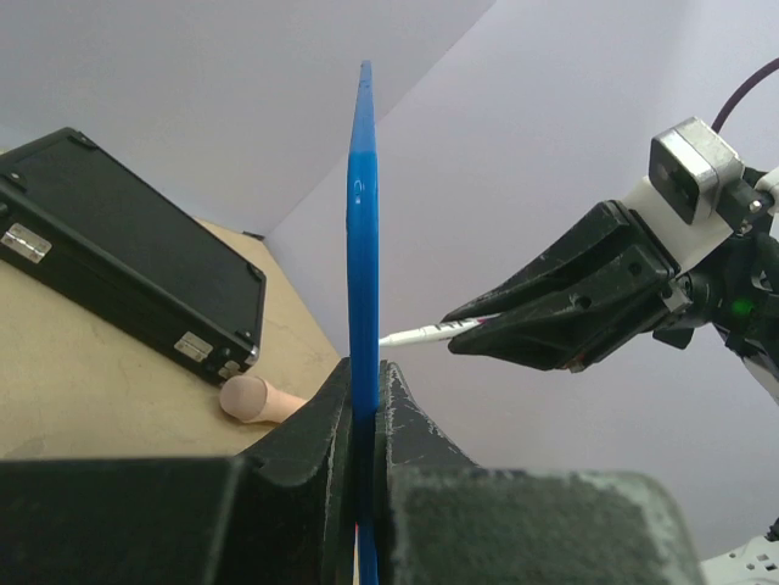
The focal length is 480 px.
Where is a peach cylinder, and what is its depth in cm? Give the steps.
Position in the image: (258, 397)
Edge pixels: (250, 423), (269, 383)
Span in pixels = sqrt((269 - 250)**2 + (423 - 383)**2) = 44 px
Real span ~ 4.6 cm
Distance from the camera = focal length * real span / span in pixels = 480 * 4.6 / 44 = 50.2 cm
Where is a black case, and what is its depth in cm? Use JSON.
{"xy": [121, 269], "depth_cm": 43.9}
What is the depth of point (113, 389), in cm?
41.2
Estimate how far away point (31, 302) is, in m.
0.407
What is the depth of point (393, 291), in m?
0.874
